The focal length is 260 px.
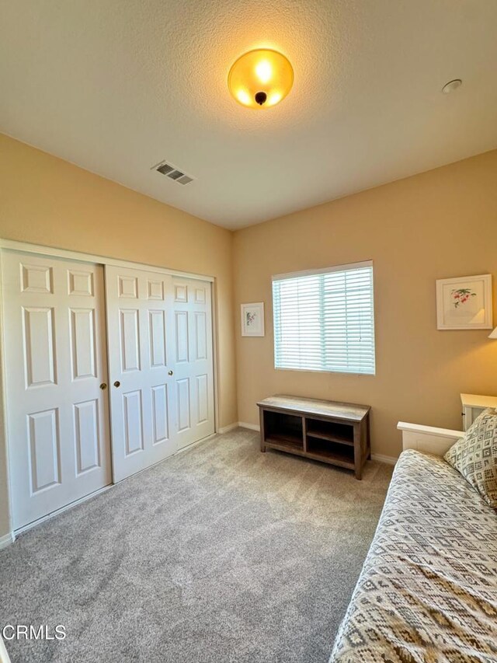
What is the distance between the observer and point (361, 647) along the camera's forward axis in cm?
74

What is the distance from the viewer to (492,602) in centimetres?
86

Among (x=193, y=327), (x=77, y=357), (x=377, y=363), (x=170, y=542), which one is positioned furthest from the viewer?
(x=193, y=327)

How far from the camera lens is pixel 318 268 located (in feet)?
10.1

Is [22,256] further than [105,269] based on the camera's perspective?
No

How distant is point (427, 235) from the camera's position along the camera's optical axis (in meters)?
2.45

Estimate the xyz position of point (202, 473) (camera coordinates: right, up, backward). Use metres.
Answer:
(-0.46, -1.42, -2.61)

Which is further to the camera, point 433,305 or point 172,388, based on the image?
point 172,388

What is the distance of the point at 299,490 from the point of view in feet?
7.59

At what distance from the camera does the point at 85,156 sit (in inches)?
82.7

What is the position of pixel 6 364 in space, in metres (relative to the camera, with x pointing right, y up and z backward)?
(-1.71, -0.23, -1.86)

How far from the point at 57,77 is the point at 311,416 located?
122 inches

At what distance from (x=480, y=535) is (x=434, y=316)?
1805 mm

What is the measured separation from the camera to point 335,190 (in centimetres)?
272

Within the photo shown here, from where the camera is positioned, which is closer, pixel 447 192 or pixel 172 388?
pixel 447 192

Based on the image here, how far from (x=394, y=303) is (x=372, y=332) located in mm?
356

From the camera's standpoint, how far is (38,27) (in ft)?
3.95

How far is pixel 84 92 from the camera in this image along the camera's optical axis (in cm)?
154

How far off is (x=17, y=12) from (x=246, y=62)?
3.33 feet

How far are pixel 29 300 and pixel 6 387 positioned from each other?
25.5 inches

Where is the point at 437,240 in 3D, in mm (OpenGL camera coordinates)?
(1736, 834, -2408)

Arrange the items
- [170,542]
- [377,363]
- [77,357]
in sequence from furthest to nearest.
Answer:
[377,363] → [77,357] → [170,542]

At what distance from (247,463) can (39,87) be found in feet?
10.8
